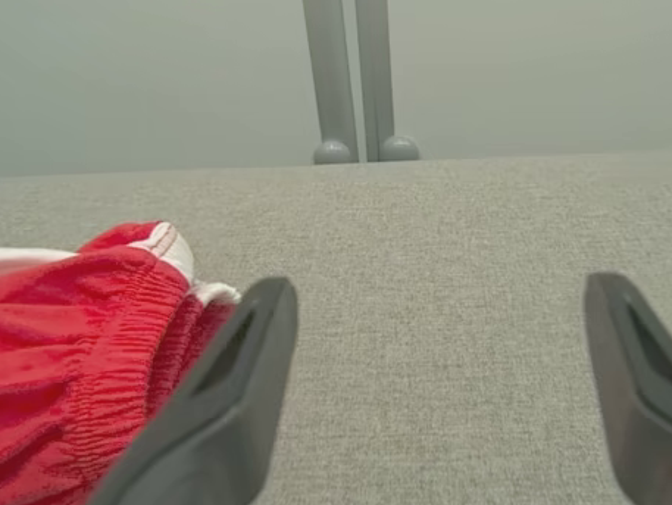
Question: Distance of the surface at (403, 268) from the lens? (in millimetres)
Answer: 319 millimetres

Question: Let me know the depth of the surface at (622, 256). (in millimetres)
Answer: 314 millimetres

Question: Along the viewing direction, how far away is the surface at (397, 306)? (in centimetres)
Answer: 29.5 centimetres

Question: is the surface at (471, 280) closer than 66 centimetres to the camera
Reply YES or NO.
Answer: YES

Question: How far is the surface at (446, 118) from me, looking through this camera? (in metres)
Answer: 0.730 metres

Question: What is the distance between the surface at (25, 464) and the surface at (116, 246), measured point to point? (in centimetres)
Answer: 7.8 centimetres

